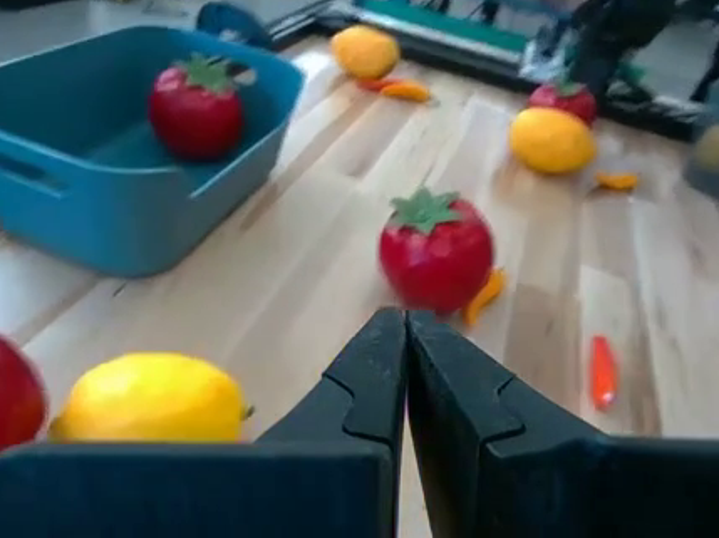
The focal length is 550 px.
Swinging the camera left or right: which one points it more at the lemon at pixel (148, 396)?

left

After a quarter turn to the left, which edge would the lemon be closer to, the bottom or top?

bottom

